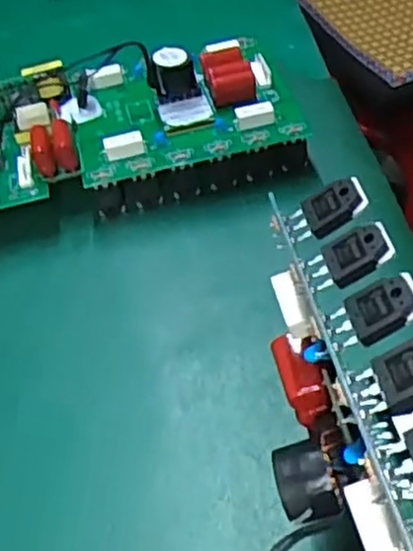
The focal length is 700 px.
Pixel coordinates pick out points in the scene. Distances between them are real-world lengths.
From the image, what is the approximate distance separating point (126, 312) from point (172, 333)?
0.095 feet

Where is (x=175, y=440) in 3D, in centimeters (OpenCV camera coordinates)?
(-1.4, 7.3, 31.2)

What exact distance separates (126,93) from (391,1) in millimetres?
725

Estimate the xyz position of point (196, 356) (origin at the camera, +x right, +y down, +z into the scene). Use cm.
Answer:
(-0.5, 4.0, 34.2)

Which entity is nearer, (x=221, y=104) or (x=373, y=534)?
(x=373, y=534)

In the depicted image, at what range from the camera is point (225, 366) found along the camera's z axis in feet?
1.108

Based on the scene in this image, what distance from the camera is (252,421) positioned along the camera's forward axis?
0.315m

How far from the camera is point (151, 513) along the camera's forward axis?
0.289 metres

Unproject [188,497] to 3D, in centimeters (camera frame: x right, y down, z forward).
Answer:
(-0.8, 9.3, 29.3)

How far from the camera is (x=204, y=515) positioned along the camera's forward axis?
0.941ft

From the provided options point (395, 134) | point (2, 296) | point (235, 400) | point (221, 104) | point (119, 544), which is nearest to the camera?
point (119, 544)

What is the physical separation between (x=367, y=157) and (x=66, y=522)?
0.278m

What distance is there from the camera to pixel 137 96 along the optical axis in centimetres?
45.7

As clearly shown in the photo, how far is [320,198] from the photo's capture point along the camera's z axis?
22.6 cm

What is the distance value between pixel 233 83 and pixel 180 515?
10.12 inches

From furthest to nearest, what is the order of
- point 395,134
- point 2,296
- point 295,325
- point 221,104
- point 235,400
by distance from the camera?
point 395,134 > point 221,104 > point 2,296 > point 235,400 > point 295,325

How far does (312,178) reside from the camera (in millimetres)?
427

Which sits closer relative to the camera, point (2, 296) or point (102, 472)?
point (102, 472)

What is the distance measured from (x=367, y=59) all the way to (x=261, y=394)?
28.70 inches

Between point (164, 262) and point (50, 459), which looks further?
point (164, 262)

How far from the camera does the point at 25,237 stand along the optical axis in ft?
1.365

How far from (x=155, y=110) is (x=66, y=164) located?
0.067 meters

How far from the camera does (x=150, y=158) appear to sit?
40.5 cm
